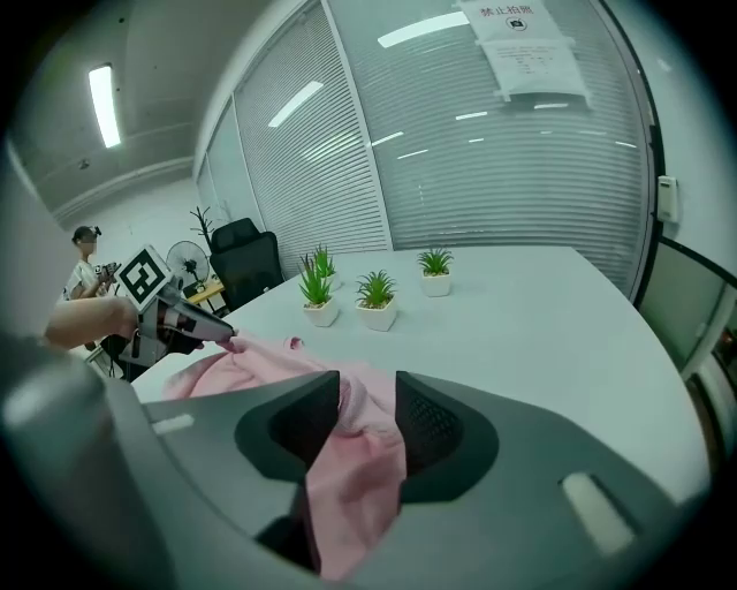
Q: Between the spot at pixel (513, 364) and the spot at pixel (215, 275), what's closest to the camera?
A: The spot at pixel (513, 364)
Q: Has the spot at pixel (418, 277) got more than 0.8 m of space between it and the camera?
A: Nope
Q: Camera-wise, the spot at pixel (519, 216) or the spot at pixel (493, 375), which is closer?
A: The spot at pixel (493, 375)
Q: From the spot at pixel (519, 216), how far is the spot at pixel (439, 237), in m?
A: 0.311 m
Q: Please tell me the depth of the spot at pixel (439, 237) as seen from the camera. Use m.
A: 0.661 m
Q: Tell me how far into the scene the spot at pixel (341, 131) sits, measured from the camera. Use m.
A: 0.622 m
